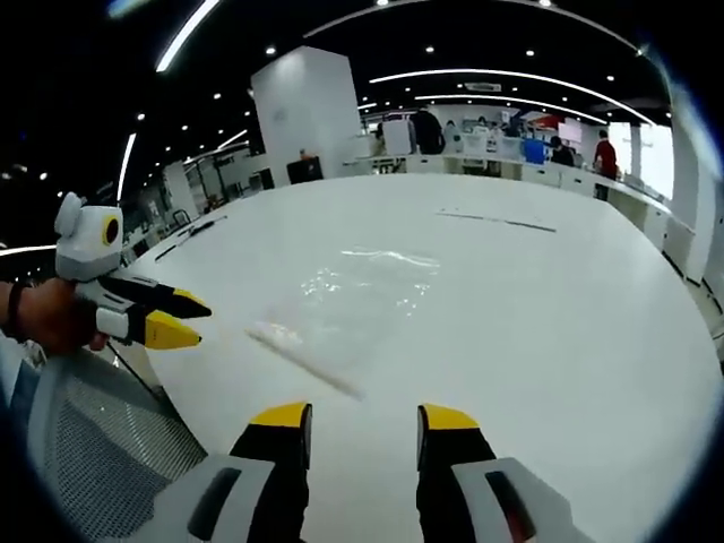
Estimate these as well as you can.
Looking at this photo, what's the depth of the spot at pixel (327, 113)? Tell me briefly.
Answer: From where the picture was taken, the spot at pixel (327, 113) is about 2220 mm away.
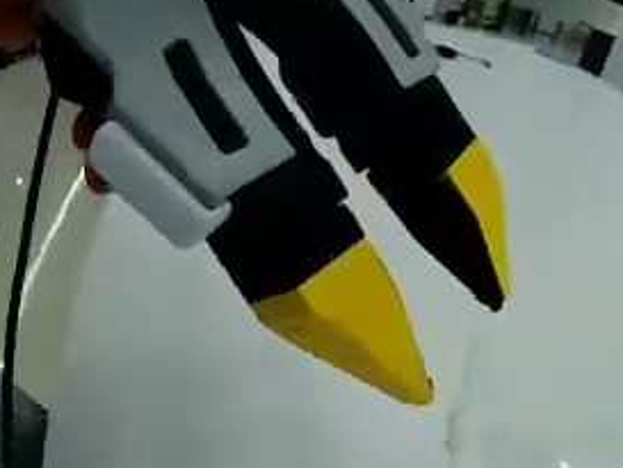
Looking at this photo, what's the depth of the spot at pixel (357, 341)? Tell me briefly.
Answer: From where the picture was taken, the spot at pixel (357, 341) is about 113 mm away.
